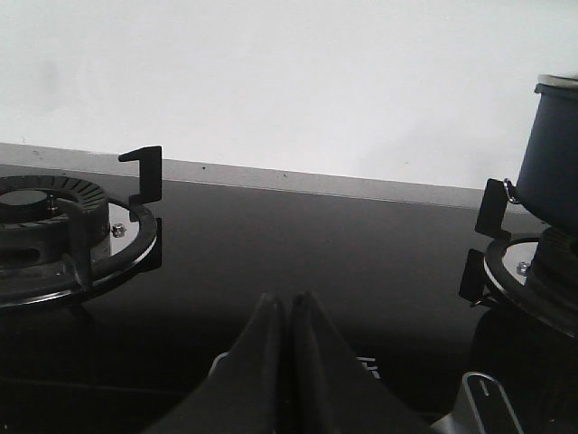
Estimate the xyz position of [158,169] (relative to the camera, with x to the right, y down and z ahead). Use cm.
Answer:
(-11.5, -2.6, 39.0)

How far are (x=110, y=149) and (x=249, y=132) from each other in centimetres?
18.2

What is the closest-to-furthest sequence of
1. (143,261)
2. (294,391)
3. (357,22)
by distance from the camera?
(294,391) < (143,261) < (357,22)

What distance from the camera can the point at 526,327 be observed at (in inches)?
11.48

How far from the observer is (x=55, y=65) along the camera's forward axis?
1.771 ft

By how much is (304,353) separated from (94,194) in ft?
0.994

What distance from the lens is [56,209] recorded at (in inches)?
12.32

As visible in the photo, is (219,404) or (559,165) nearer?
(219,404)

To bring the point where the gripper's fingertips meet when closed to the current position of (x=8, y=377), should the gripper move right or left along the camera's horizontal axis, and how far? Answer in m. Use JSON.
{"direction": "left", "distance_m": 0.135}

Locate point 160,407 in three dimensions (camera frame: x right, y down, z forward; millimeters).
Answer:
(-60, 96, 207)

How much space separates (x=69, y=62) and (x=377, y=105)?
0.376 metres

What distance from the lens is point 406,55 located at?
53.0cm

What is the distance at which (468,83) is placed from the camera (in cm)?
54.1

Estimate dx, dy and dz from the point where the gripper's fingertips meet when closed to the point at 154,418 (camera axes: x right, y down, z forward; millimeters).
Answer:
(-60, 65, 84)

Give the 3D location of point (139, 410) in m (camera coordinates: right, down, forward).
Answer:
(-0.068, 0.096, 0.204)

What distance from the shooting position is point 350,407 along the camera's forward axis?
6.6cm

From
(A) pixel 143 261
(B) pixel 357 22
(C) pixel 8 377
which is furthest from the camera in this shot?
(B) pixel 357 22

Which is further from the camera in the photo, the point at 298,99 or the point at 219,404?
the point at 298,99

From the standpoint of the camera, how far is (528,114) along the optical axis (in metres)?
0.554

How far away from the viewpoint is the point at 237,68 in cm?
53.7

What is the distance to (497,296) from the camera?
0.326m

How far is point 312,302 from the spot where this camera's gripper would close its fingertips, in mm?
14

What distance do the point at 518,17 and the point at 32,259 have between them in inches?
21.34

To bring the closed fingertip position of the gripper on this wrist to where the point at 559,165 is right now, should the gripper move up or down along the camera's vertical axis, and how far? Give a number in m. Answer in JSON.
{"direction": "up", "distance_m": 0.054}

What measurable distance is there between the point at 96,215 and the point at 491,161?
47.8 cm

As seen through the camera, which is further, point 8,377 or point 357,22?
point 357,22

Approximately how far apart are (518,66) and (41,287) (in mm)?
539
